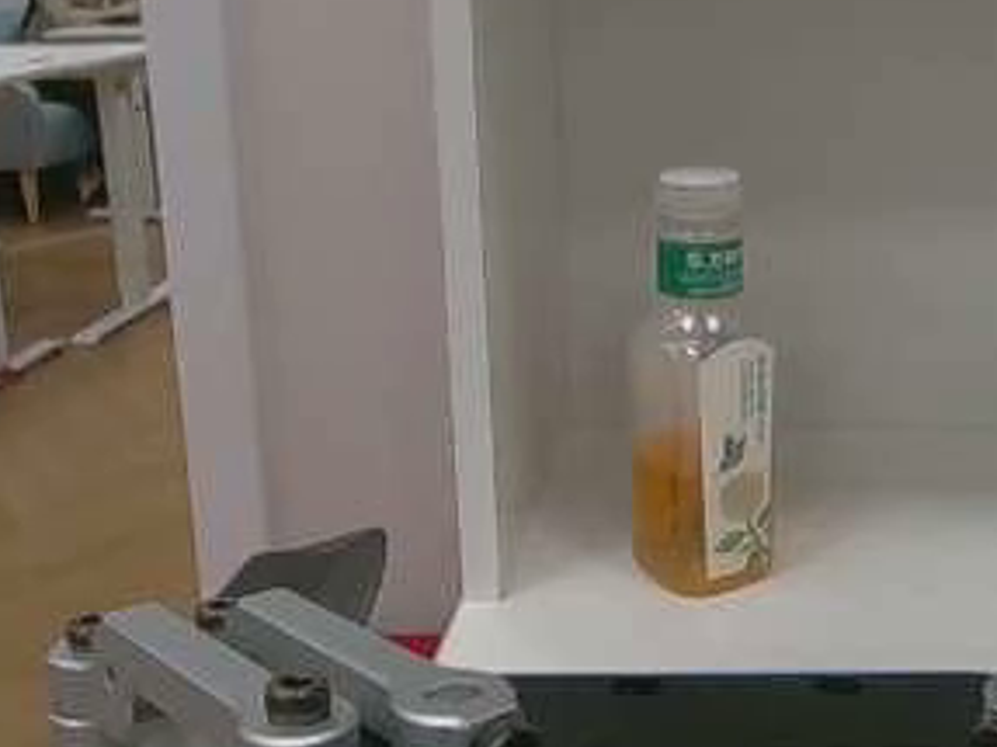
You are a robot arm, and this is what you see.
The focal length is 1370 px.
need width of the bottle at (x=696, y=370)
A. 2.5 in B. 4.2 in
A

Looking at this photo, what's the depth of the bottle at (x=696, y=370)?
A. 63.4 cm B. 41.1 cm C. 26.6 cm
A

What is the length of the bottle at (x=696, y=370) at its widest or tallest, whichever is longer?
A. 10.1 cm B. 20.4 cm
B

